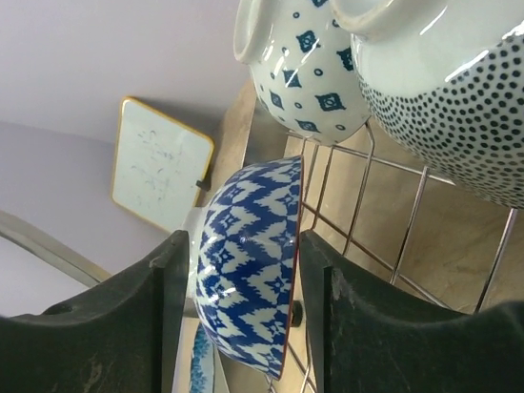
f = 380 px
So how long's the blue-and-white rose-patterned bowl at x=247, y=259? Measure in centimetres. 8.0
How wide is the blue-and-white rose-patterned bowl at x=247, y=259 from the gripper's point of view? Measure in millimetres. 38
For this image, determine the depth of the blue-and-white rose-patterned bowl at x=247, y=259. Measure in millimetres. 136
